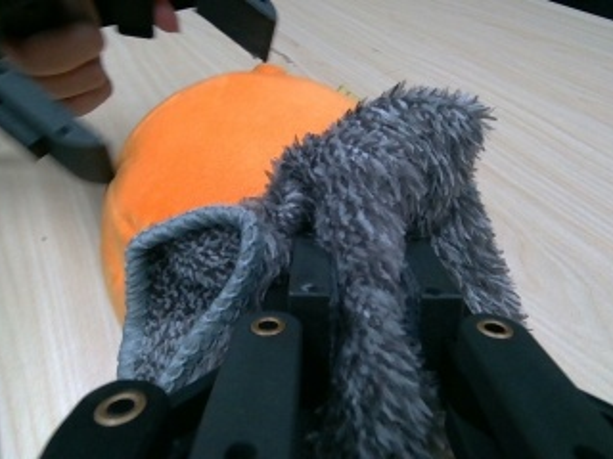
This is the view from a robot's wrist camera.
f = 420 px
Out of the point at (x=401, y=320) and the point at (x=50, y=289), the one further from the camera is the point at (x=50, y=289).
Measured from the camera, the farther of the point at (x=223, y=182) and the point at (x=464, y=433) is the point at (x=223, y=182).
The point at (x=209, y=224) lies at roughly 9.6 centimetres from the camera.
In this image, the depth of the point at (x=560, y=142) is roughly 28.6 centimetres.
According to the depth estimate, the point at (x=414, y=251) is 8.8 centimetres from the camera.
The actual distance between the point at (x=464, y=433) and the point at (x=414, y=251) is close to 3.6 centimetres.
